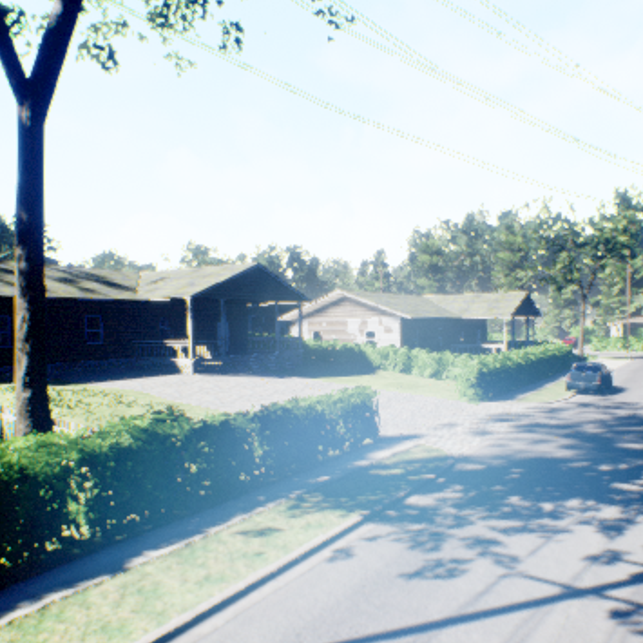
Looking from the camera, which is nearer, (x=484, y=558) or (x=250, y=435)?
(x=484, y=558)

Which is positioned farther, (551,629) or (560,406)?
(560,406)

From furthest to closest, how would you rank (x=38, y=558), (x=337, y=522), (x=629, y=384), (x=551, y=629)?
(x=629, y=384) → (x=337, y=522) → (x=38, y=558) → (x=551, y=629)

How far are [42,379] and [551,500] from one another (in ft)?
36.7

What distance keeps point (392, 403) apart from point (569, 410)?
8.01 metres

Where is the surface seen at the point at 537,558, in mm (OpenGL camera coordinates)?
(3643, -4024, -9172)

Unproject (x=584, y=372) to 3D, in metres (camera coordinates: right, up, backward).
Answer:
(14.14, -2.81, -29.73)

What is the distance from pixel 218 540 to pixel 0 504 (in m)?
3.50

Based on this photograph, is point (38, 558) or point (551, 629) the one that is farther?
point (38, 558)

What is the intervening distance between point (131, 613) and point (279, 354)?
100 ft

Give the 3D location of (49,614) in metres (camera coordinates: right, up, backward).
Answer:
(-3.69, -4.06, -8.05)

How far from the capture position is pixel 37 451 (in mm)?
10506

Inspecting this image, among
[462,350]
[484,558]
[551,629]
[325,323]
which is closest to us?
[551,629]

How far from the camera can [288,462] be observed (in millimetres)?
15241

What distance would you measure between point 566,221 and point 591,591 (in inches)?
1849

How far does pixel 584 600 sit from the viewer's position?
302 inches

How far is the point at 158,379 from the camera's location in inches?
1219

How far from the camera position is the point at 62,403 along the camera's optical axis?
22.3m

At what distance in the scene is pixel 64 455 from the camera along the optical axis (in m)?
10.4

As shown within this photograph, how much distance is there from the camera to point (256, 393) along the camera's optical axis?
91.2ft

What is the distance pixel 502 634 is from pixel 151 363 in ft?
100

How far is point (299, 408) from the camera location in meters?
16.2

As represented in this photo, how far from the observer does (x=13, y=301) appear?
30.3 metres
